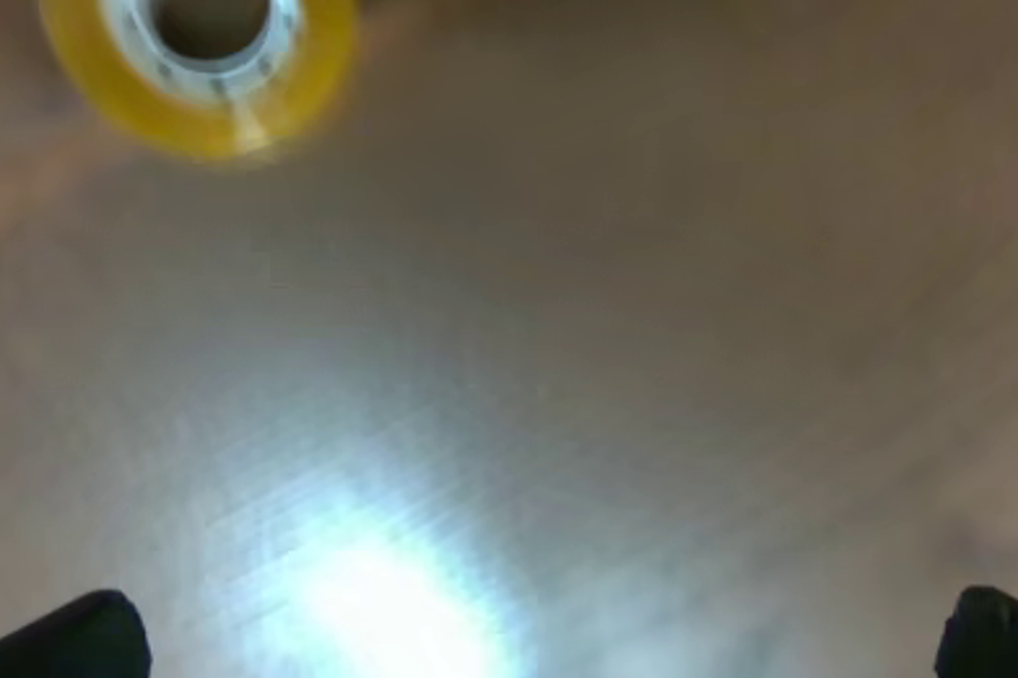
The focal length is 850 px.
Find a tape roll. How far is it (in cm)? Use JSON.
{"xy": [201, 3], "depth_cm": 16.9}
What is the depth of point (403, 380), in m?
0.198
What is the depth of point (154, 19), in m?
0.164
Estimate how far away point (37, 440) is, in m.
0.186
